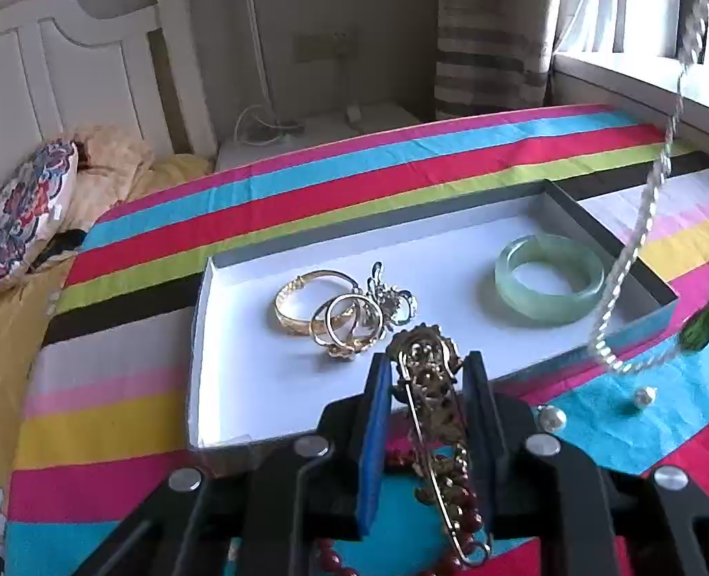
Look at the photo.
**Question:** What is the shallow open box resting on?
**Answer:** The box is resting on a surface covered with a colourful striped cloth.

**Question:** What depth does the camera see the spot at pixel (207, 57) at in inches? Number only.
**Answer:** 37.4

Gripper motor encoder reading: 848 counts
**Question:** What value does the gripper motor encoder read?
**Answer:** The gripper motor encoder reads 848 counts.

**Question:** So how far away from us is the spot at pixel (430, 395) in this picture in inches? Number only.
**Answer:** 4.6

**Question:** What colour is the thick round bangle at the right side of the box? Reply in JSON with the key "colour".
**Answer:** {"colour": "green"}

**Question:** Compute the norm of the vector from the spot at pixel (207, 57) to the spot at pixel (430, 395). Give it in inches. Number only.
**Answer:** 44.3

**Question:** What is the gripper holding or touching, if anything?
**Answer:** The gripper is holding an ornate gold-toned piece of jewellery with a long pin between its jaws.

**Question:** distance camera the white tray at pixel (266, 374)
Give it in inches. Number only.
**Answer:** 10.2

